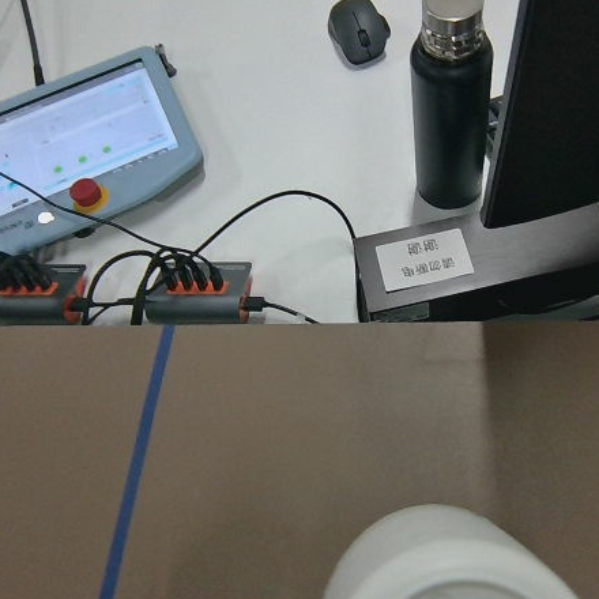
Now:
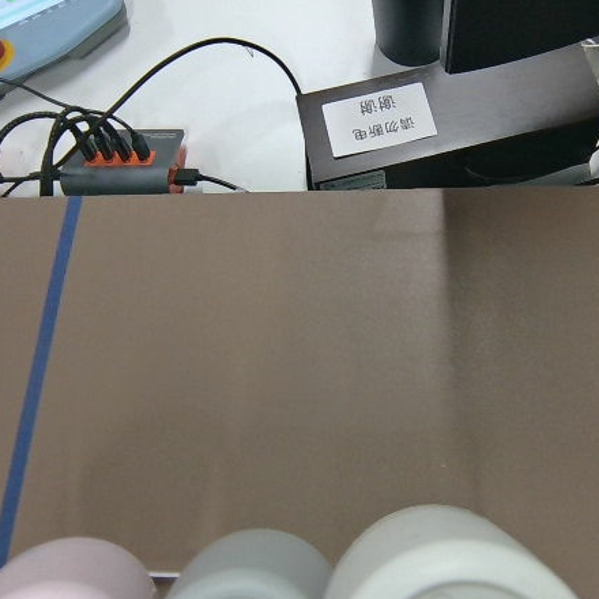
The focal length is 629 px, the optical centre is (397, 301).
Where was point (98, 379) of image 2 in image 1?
[186, 486]
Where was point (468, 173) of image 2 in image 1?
[500, 304]
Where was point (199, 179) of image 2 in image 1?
[264, 305]
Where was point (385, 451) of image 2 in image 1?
hidden
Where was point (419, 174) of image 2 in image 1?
[459, 306]
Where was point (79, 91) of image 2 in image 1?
[160, 228]
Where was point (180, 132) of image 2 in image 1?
[248, 265]
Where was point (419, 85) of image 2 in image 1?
[458, 230]
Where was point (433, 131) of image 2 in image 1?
[471, 270]
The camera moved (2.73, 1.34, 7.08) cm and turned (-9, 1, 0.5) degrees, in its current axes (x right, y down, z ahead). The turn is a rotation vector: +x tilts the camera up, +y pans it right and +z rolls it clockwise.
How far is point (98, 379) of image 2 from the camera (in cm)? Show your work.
In image 1: (186, 486)
Lens distortion: small
Without the rotation = (186, 486) rotated by (9, -1, -0.5) degrees = (182, 385)
Shift in x = 182 - 98 = 84 px
Pixels from centre = 182 - 397 = -215 px
Depth = (focal length * move right - pixels from centre * move ahead) / shift = (629 * 2.73 - (-215) * 7.08) / 84 = (1717.17 - (-1522.2)) / 84 = 3239.37 / 84 = 38.6 cm
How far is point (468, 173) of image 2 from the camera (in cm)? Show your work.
In image 1: (500, 304)
Lens distortion: small
Without the rotation = (500, 304) rotated by (9, -1, -0.5) degrees = (489, 204)
Shift in y = 204 - 173 = 31 px
Pixels from centre = 204 - 301 = -97 px
Depth = (focal length * move down - pixels from centre * move ahead) / shift = (629 * 1.34 - (-97) * 7.08) / 31 = (842.86 - (-686.76)) / 31 = 1529.62 / 31 = 49.3 cm
